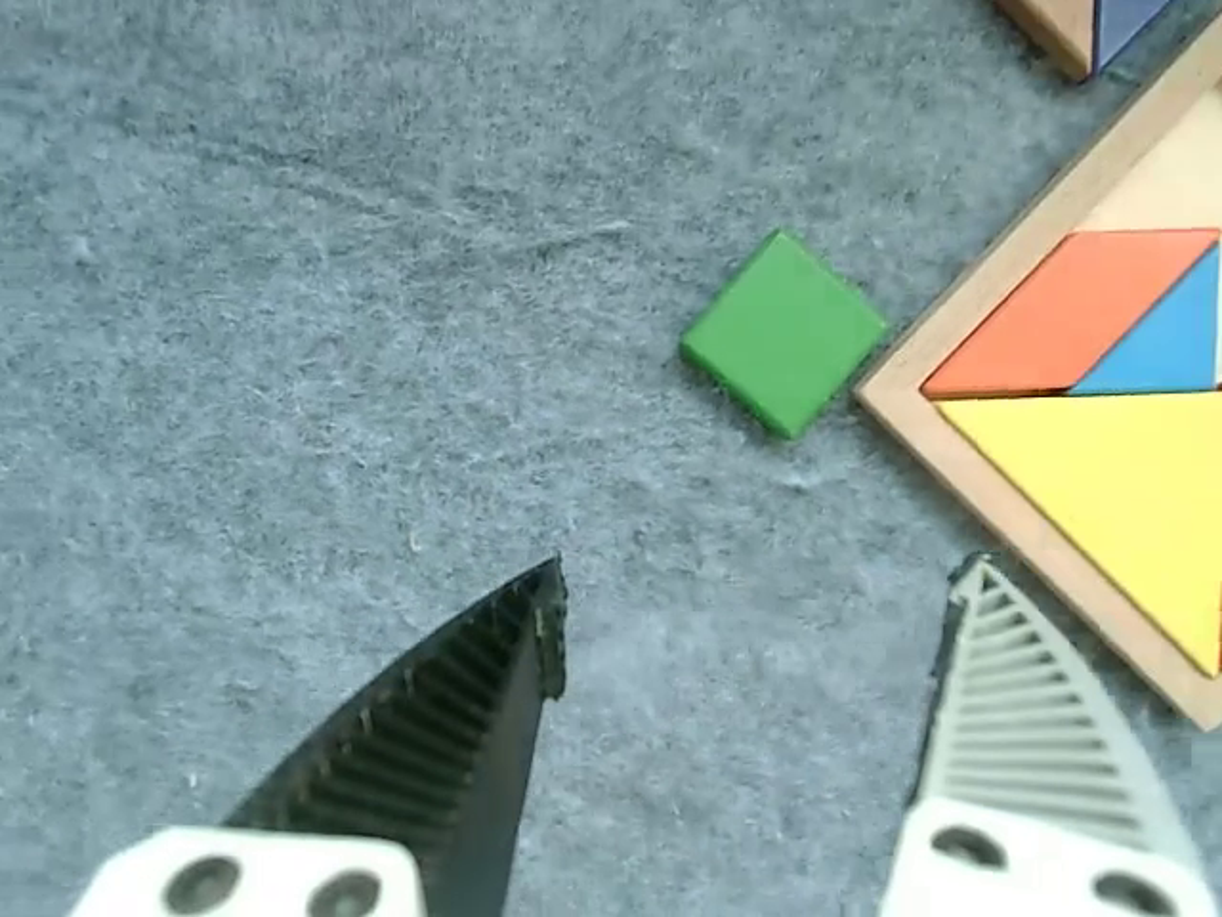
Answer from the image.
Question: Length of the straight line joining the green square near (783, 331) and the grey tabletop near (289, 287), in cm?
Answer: 11.8 centimeters

